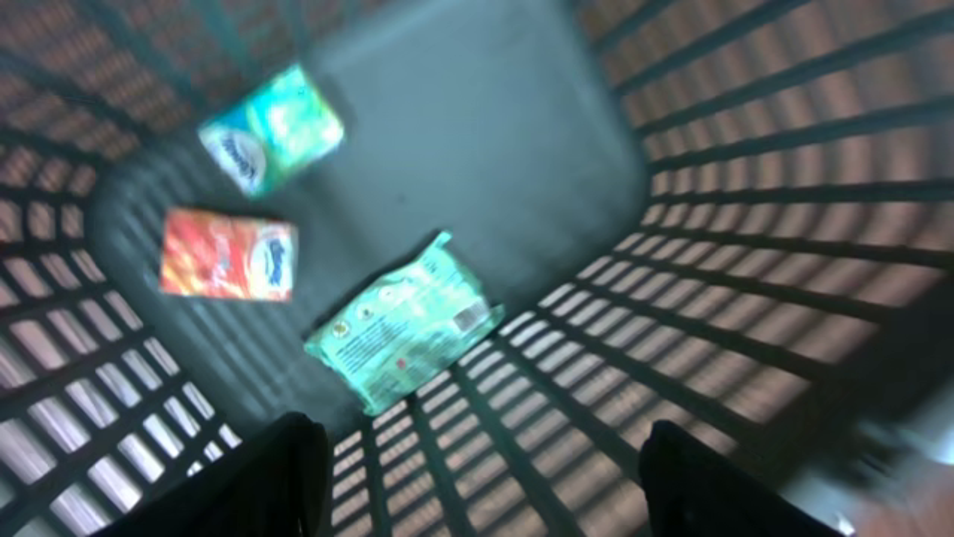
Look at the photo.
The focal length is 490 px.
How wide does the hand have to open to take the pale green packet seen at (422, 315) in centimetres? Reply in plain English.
Something like 7.7 cm.
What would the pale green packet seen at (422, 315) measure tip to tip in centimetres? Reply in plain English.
I'd put the pale green packet seen at (422, 315) at 11.3 cm.
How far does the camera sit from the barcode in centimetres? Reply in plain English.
35.0 cm from the camera.
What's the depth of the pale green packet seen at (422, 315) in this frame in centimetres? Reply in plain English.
Roughly 33.7 cm from the viewpoint.
